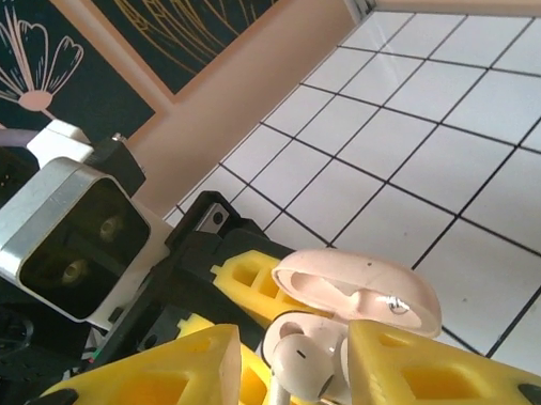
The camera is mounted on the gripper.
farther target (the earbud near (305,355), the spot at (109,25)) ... the spot at (109,25)
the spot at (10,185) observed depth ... 21.1 centimeters
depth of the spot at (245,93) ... 76.9 centimeters
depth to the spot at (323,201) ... 53.0 centimeters
